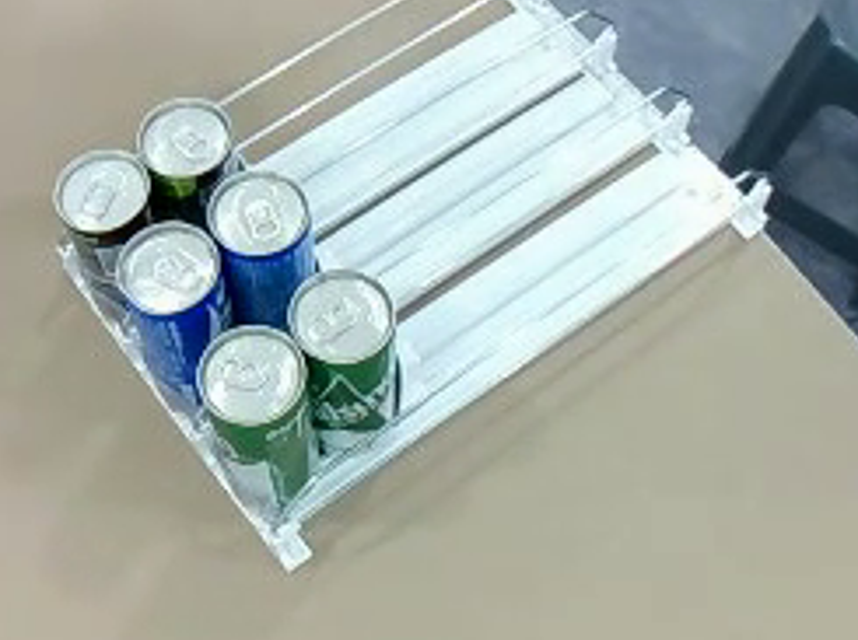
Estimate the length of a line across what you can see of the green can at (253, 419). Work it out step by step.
Actual size ≈ 4.5 cm
Edge pixels: (211, 424), (305, 415)
Size in pixels = √((305 − 211)² + (424 − 415)²) = 94 px
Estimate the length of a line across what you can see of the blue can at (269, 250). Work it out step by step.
Actual size ≈ 4.7 cm
Edge pixels: (222, 250), (313, 250)
Size in pixels = 313 − 222 = 91 px
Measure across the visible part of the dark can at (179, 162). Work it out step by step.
Actual size ≈ 4.8 cm
Edge pixels: (145, 162), (232, 162)
Size in pixels = 232 − 145 = 87 px
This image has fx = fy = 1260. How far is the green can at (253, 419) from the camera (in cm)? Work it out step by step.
Depth = focal length × actual size ÷ size in pixels = 1260 × 4.5 ÷ 94 = 60.3 cm
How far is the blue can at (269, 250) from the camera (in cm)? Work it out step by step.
Depth = focal length × actual size ÷ size in pixels = 1260 × 4.7 ÷ 91 = 65.1 cm
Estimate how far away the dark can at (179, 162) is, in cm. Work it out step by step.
Depth = focal length × actual size ÷ size in pixels = 1260 × 4.8 ÷ 87 = 69.5 cm
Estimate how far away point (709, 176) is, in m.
0.805
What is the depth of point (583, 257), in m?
0.777
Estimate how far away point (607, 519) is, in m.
0.720
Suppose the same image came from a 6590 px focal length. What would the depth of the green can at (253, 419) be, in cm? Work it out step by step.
Depth = focal length × actual size ÷ size in pixels = 6590 × 4.5 ÷ 94 = 315.5 cm
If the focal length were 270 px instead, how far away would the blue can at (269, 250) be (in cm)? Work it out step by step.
Depth = focal length × actual size ÷ size in pixels = 270 × 4.7 ÷ 91 = 13.9 cm
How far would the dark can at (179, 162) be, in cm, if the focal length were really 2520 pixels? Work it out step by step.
Depth = focal length × actual size ÷ size in pixels = 2520 × 4.8 ÷ 87 = 139.0 cm
